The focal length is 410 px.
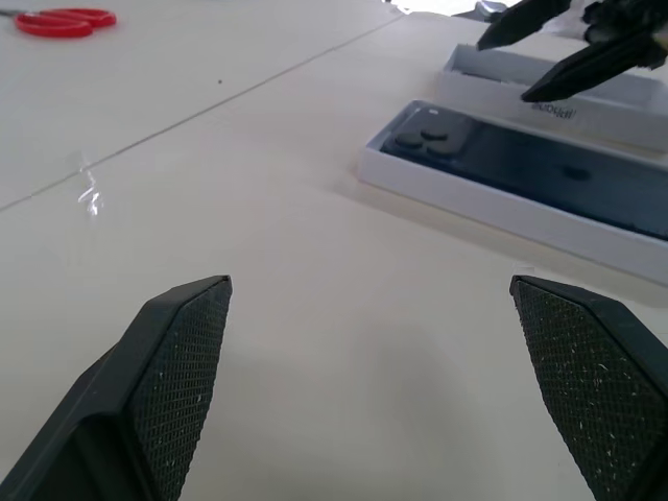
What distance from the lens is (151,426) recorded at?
0.061m

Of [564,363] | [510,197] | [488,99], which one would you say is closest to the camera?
[564,363]

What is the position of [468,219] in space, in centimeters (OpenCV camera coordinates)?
(7.0, -1.7, 21.6)

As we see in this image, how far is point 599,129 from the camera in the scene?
0.290 meters

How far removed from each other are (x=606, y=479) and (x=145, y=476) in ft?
0.238

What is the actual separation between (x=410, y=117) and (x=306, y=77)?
14.7cm

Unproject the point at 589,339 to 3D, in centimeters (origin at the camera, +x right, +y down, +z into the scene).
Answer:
(4.5, 1.5, 7.2)

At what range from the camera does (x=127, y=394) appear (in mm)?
57

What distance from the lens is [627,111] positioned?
27.8 centimetres

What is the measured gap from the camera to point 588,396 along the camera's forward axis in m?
0.071

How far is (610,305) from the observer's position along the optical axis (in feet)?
0.242

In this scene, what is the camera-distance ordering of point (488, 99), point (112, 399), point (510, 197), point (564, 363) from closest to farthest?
point (112, 399)
point (564, 363)
point (510, 197)
point (488, 99)

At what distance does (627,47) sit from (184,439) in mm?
291

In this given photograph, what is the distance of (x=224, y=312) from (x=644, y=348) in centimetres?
8.2

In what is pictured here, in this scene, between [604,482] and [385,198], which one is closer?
[604,482]

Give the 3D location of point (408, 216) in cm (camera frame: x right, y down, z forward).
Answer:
(3.8, -1.8, 21.4)

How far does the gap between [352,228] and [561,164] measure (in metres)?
0.117

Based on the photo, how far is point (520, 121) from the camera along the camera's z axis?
0.998 feet

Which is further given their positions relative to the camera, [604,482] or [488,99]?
[488,99]

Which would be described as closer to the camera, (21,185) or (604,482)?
(604,482)

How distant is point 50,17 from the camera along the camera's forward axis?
0.387 metres

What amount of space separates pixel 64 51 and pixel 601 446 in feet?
1.465

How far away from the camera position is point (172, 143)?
245 millimetres
